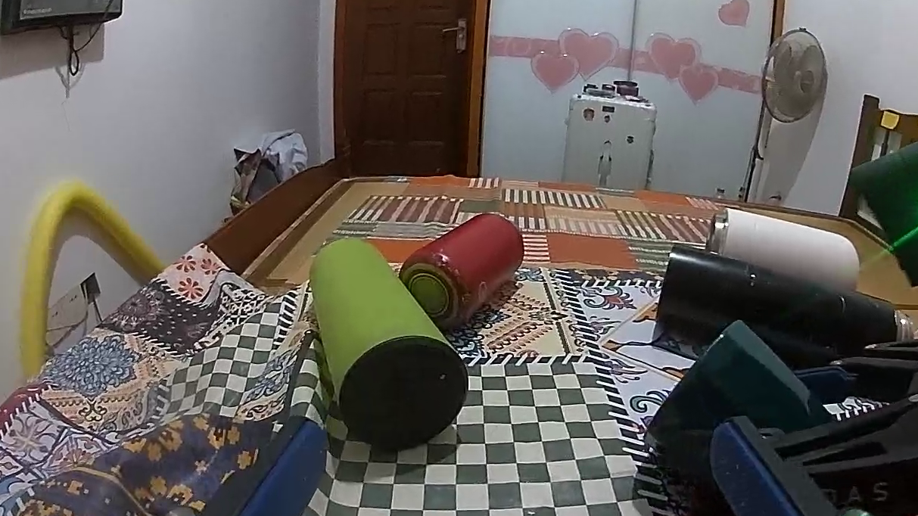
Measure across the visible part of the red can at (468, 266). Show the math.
Real size ≈ 5.6 cm
Edge pixels: (443, 235), (492, 295)
Apparent size = sqrt((492 - 443)^2 + (295 - 235)^2) = 77 px
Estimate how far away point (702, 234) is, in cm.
114.5
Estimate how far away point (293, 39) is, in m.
2.051
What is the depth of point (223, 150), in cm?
156.5
